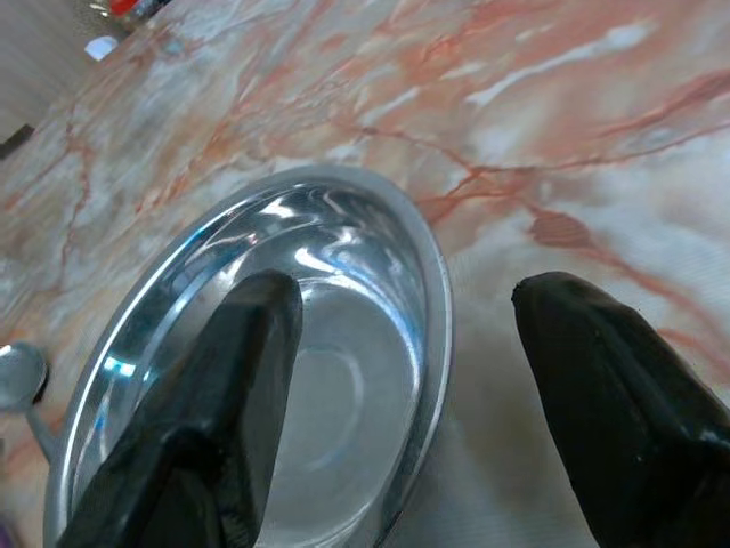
camera to point (x=152, y=251) distance pls
(a) 0.302 m (b) 0.167 m
=> a
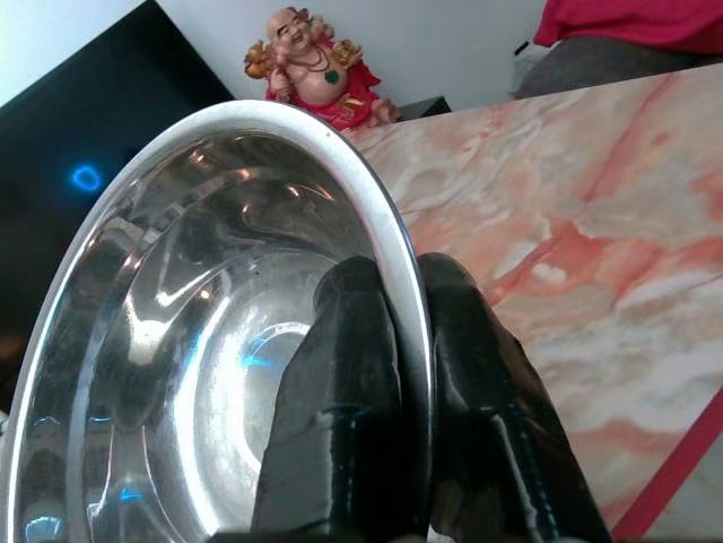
camera to point (x=481, y=113) distance pls
(a) 0.521 m (b) 0.294 m (c) 0.925 m (d) 0.165 m
=> a
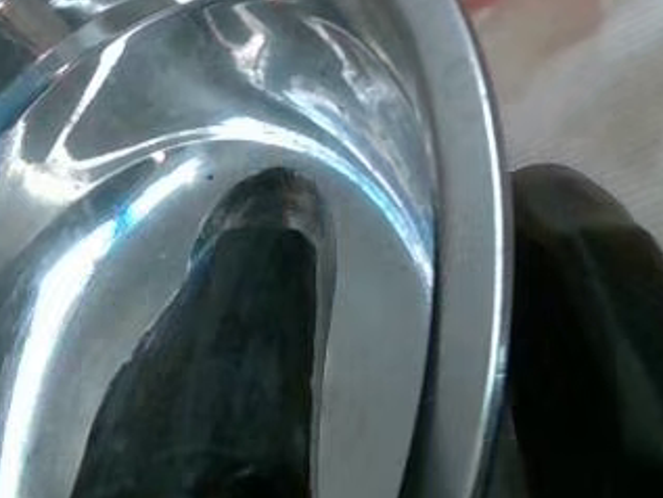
camera to point (x=241, y=245) distance pls
(a) 0.041 m (b) 0.012 m (c) 0.078 m (d) 0.022 m
=> c
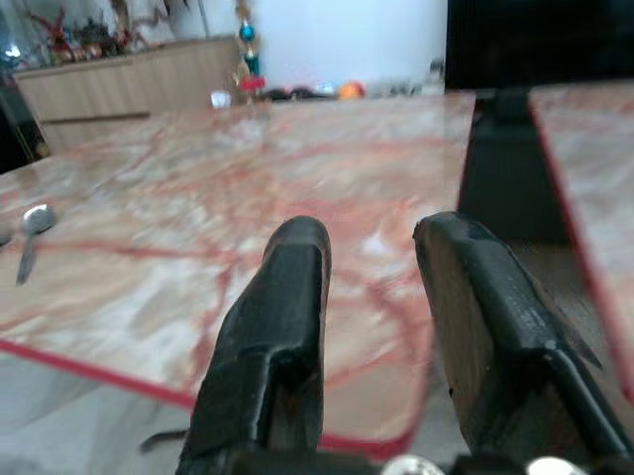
camera to point (x=315, y=148) distance pls
(a) 0.712 m (b) 2.263 m (c) 4.032 m (d) 1.270 m
=> a
